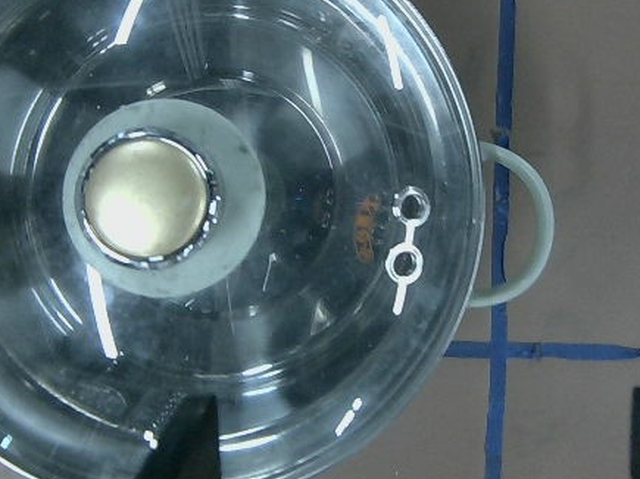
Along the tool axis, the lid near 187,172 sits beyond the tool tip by 60 mm.
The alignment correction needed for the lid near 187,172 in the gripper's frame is 69 mm to the left and 47 mm up.
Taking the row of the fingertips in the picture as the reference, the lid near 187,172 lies above it.
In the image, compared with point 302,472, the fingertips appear higher.
